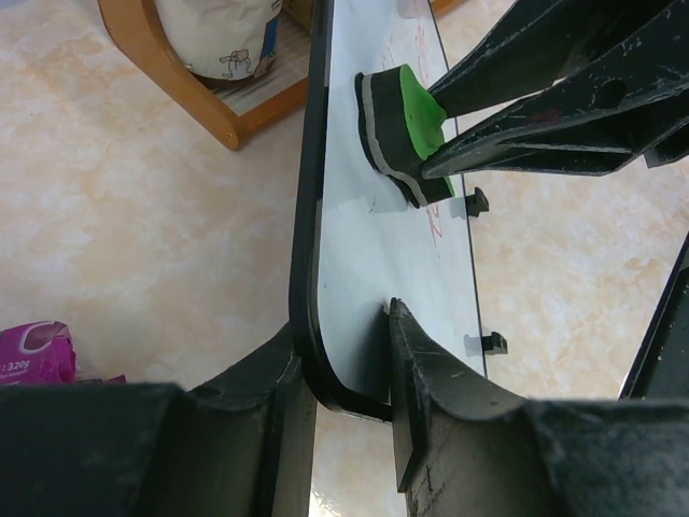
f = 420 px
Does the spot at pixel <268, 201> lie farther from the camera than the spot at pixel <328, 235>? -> yes
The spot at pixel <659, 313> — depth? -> 45.2 cm
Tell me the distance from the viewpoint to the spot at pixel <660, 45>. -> 10.6 cm
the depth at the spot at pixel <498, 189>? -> 47.2 cm
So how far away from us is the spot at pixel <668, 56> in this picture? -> 10.5 cm
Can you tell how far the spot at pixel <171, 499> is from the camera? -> 4.2 cm
